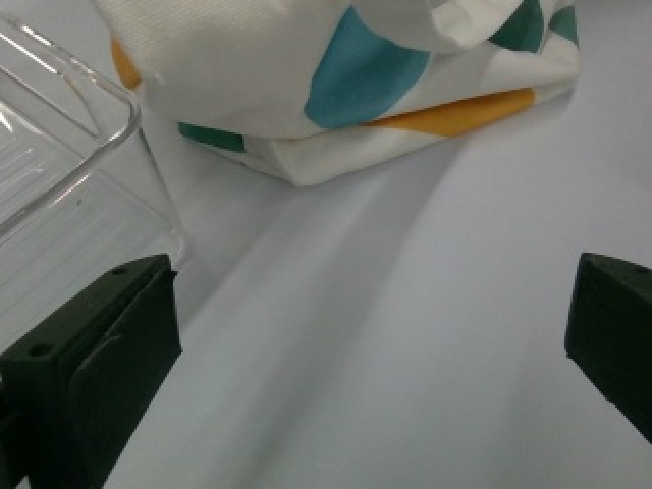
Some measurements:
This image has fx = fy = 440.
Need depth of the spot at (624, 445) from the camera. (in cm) Maybe 16cm.
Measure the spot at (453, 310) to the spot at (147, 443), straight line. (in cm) Around 12cm, point to point.
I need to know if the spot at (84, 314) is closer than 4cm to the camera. no
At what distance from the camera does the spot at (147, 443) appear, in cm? 15cm, roughly.
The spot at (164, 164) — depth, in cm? 20cm.
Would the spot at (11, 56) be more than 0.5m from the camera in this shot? no
